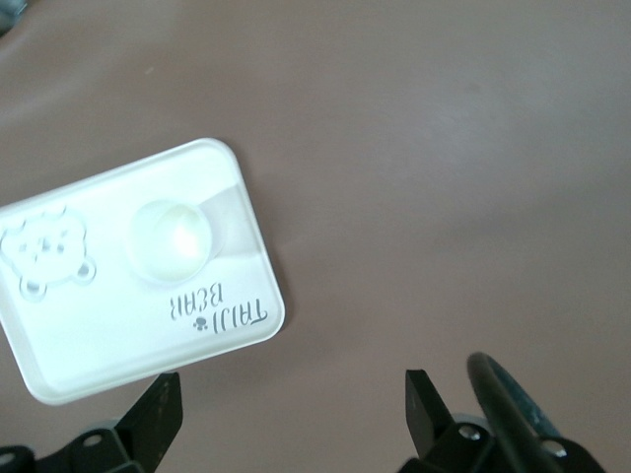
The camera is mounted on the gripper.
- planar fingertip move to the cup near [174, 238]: 14 centimetres left and 3 centimetres up
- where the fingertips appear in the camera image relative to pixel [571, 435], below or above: above
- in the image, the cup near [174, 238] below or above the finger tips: above
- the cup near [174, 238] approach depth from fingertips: 25 centimetres
